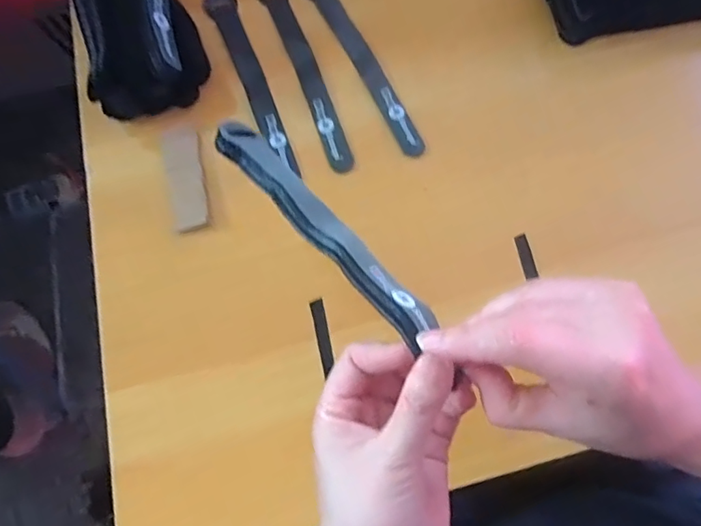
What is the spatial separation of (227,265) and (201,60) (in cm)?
17.0

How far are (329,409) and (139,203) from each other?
27.6cm

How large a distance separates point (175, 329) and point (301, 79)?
22.9cm

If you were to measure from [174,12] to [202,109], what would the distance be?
0.083 m

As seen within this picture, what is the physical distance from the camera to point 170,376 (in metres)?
0.419

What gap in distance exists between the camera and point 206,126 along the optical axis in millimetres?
459

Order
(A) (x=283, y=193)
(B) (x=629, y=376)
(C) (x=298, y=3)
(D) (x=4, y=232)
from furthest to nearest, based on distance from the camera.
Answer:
(D) (x=4, y=232)
(C) (x=298, y=3)
(A) (x=283, y=193)
(B) (x=629, y=376)

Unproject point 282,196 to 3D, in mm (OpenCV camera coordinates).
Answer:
(-35, -37, 291)

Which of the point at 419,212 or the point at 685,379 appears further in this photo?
the point at 419,212

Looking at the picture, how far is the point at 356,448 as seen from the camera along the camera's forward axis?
0.249 metres

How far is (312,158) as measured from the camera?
428mm

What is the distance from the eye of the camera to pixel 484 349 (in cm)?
20.0

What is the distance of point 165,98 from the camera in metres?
0.445

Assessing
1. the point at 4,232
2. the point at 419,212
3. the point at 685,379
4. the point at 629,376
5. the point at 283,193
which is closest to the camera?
the point at 629,376

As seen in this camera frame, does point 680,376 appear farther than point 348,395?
No

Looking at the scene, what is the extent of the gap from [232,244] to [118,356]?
0.117 meters

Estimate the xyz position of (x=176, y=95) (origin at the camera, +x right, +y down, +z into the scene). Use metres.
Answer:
(-0.139, -0.139, 0.447)

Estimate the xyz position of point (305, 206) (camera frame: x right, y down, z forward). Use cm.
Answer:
(-2.2, -3.1, 28.5)

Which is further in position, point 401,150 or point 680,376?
point 401,150

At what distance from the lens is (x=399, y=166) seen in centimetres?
41.4

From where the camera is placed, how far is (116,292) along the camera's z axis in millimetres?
421

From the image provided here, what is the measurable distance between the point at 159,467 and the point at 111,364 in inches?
3.16

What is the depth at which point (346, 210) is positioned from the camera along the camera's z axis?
0.410 metres
